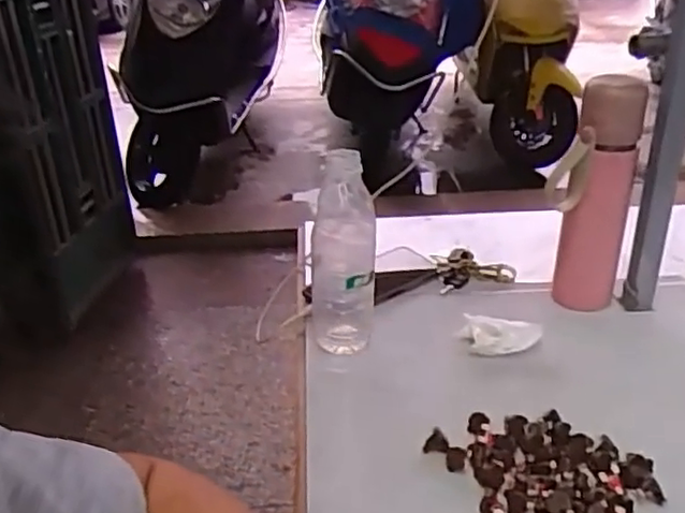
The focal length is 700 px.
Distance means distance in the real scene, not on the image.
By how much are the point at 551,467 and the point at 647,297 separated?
12.09 inches

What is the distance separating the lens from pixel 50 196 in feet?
6.039

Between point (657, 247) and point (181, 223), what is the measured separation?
86.61 inches

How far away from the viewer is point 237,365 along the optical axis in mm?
1899

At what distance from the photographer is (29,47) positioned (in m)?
1.714

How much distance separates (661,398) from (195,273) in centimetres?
178.2

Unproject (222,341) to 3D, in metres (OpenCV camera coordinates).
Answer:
(-0.342, 0.244, 2.005)

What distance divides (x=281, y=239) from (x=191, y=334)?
48.8 cm

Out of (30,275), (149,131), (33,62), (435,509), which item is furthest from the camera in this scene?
(149,131)

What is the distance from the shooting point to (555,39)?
2.690m

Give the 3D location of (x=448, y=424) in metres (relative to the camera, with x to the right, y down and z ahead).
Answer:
(0.098, 0.156, 0.652)

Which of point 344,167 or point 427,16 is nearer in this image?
point 344,167

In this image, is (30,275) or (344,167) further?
(30,275)

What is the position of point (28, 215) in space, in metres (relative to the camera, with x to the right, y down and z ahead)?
(-0.822, -0.108, 1.837)

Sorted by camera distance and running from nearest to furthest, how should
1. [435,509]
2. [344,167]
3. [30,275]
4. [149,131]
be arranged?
[435,509] < [344,167] < [30,275] < [149,131]

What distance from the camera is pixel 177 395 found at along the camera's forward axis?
1.815 metres

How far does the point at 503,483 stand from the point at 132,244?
77.87 inches

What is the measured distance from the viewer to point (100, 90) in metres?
2.202

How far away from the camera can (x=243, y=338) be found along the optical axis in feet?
6.523

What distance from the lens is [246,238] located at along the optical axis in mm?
2373

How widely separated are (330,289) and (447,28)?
2.241 m

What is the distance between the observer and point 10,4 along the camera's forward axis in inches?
66.29
